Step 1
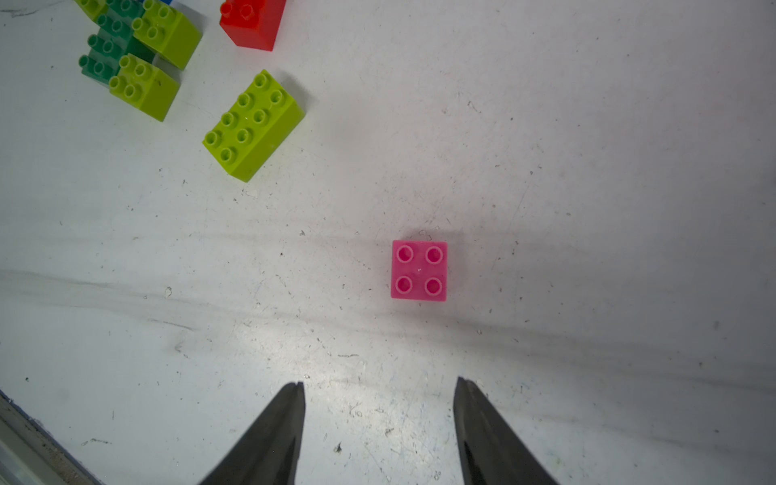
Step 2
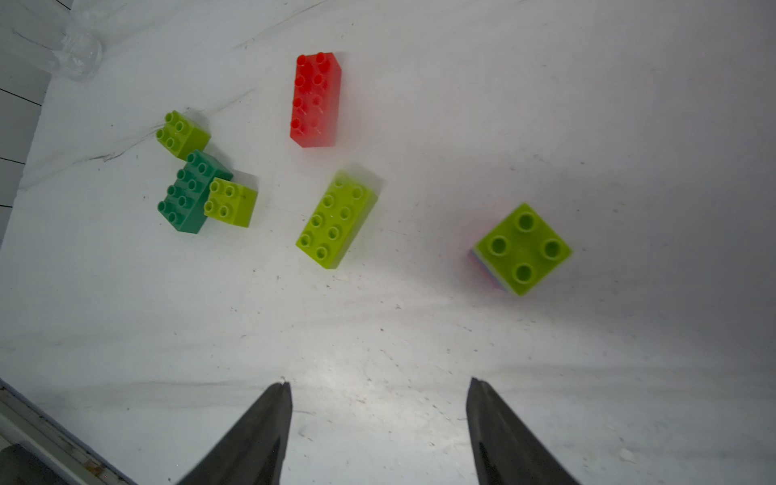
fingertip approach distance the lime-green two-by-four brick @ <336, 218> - 4.9 inches.
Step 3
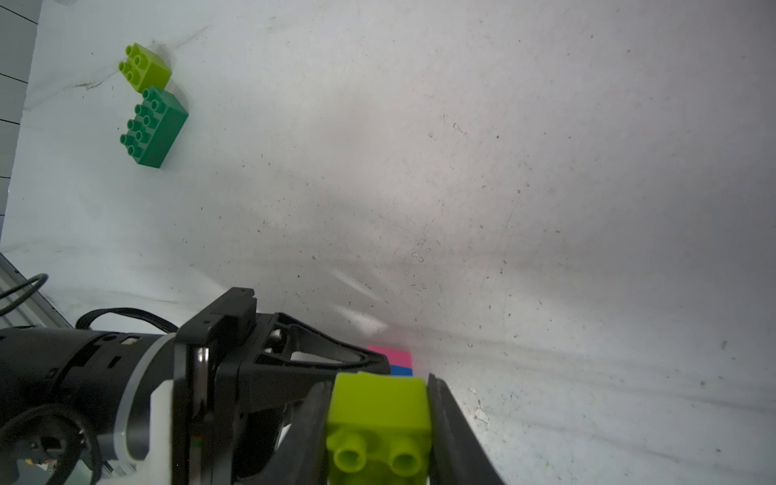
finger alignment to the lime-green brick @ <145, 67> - Left: 8.6 inches; up: 4.4 inches.
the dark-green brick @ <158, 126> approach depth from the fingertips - 8.0 inches.
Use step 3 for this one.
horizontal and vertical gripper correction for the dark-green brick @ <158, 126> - Left: 8.0 inches; up: 2.6 inches.
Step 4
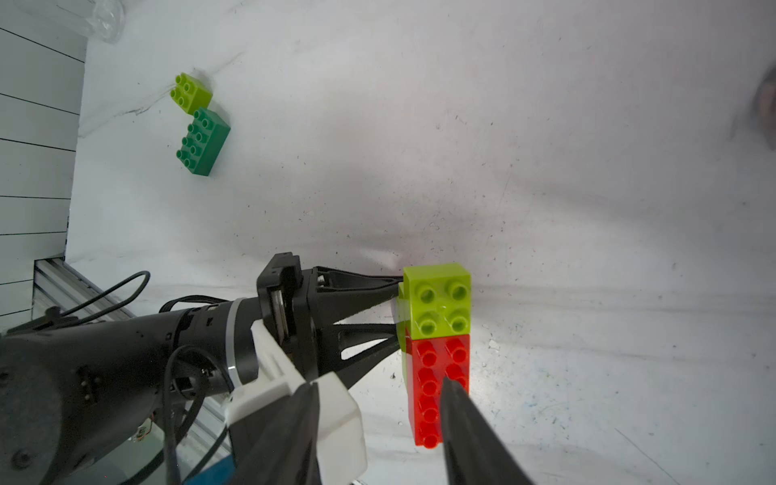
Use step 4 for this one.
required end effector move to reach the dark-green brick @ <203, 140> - Left: 7.6 inches; up: 1.9 inches; forward: 9.9 inches.
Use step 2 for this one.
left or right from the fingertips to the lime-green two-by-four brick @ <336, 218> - Left.
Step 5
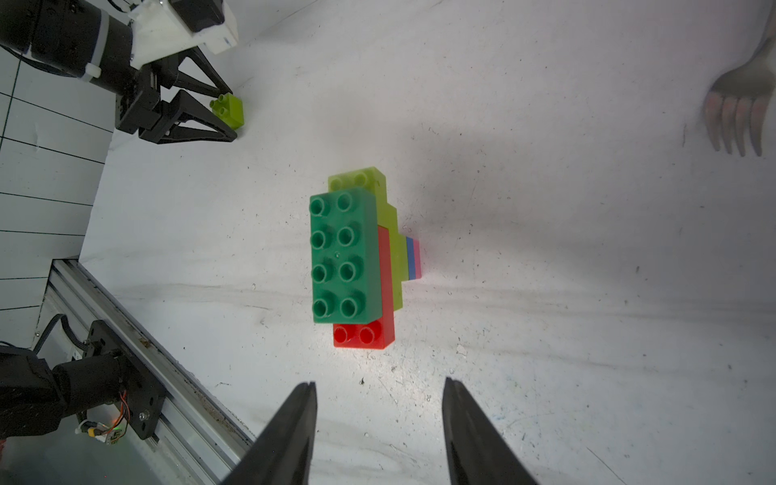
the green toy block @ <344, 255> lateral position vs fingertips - Left: 0.7 inches.
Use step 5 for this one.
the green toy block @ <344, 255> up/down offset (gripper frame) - Up: 0.8 inches.
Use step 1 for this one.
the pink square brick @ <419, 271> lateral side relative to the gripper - Right.
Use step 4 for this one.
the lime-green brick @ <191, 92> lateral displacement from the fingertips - Left: 8.3 inches.
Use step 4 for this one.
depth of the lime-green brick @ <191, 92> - 11.9 inches.
